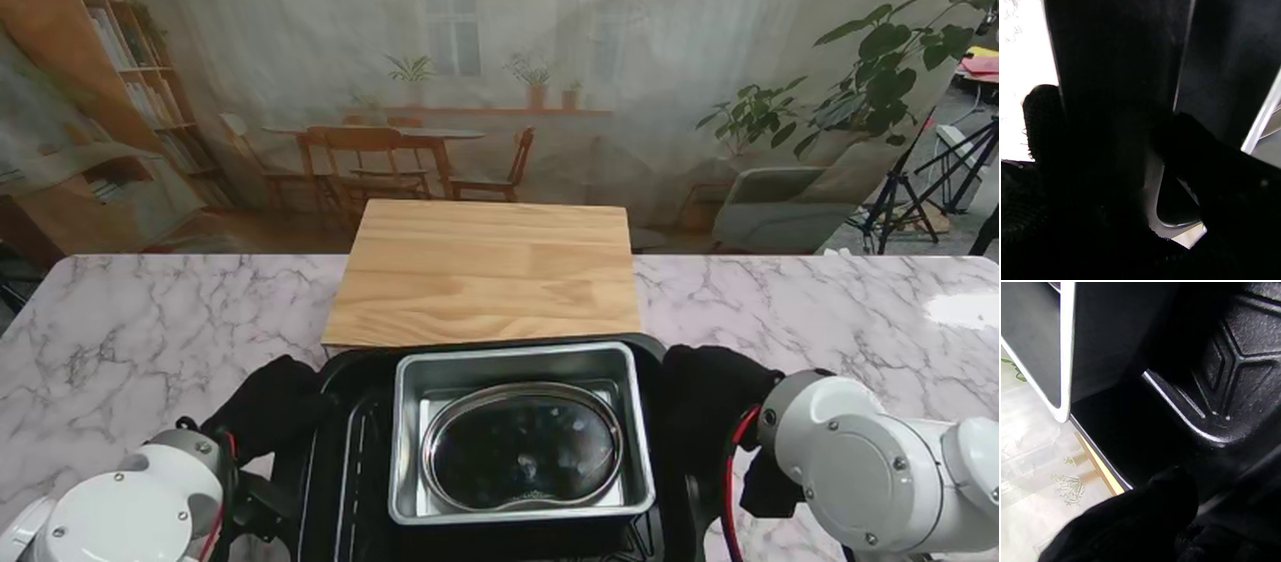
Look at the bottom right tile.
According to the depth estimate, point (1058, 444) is 0.79 metres from the camera.
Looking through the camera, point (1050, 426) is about 0.81 metres away.
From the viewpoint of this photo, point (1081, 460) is 0.78 metres away.
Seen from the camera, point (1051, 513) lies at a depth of 0.70 metres.
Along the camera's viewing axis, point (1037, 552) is 0.65 metres out.
